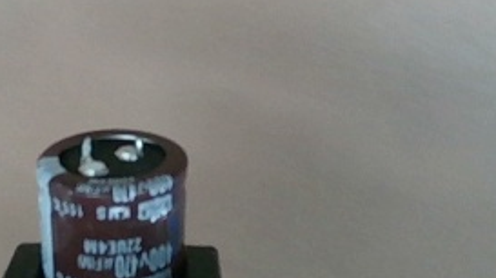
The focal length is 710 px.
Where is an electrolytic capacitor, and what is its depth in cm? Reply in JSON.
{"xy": [109, 182], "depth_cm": 13.2}
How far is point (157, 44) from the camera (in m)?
0.303
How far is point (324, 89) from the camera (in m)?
0.309
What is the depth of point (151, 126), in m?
0.307
